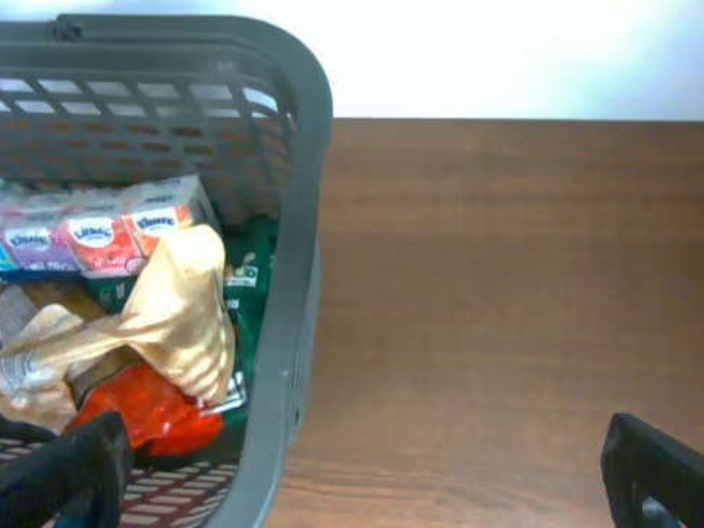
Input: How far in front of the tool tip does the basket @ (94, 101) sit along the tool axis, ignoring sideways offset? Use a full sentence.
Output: Along the gripper's pointing direction, the basket lies ahead of the fingertips by 279 mm.
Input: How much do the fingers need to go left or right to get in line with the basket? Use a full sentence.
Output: The arm's lateral step to align the jaws with the basket is 197 mm left.
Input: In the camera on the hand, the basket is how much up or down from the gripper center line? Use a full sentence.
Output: The up/down offset of the basket from the tool axis, in the tool frame, is 36 mm up.
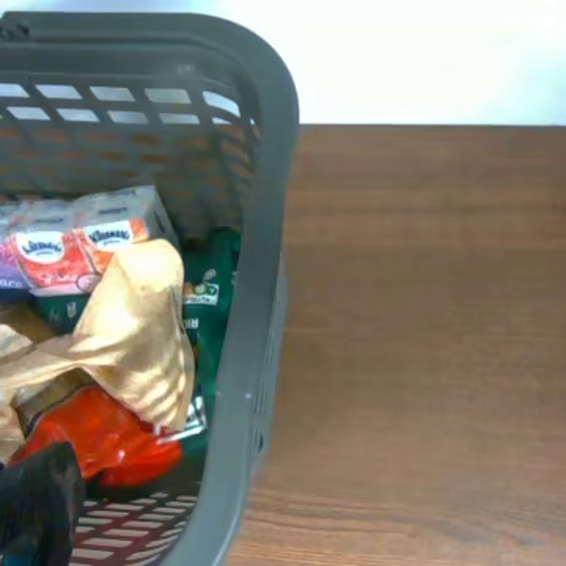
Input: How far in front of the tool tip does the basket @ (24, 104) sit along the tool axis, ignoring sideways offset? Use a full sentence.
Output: Along the gripper's pointing direction, the basket lies ahead of the fingertips by 283 mm.
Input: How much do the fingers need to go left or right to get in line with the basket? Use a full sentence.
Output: The arm's lateral step to align the jaws with the basket is 211 mm left.
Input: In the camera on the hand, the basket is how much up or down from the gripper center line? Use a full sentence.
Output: The up/down offset of the basket from the tool axis, in the tool frame, is 39 mm up.
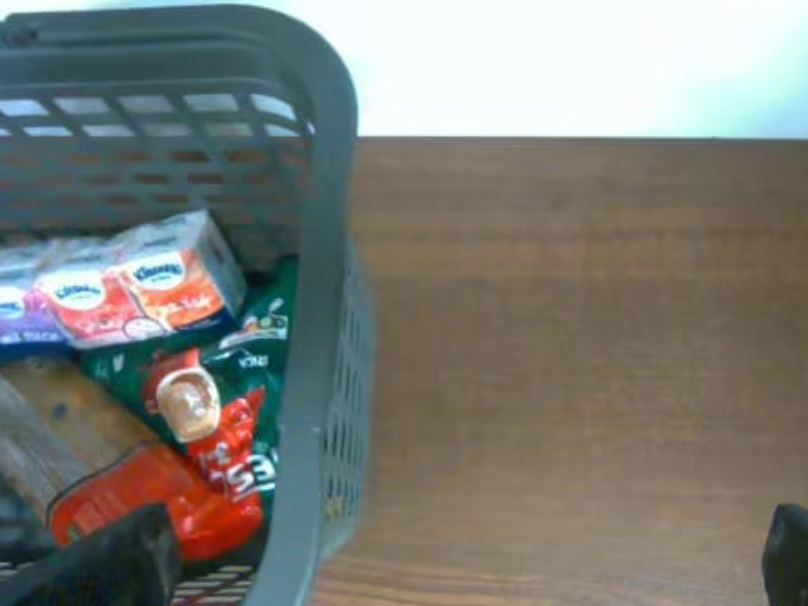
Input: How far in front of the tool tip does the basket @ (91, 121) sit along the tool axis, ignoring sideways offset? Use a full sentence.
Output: Along the gripper's pointing direction, the basket lies ahead of the fingertips by 279 mm.
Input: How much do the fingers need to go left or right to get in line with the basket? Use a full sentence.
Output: The arm's lateral step to align the jaws with the basket is 221 mm left.
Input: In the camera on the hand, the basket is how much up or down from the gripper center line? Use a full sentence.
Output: The up/down offset of the basket from the tool axis, in the tool frame, is 34 mm up.
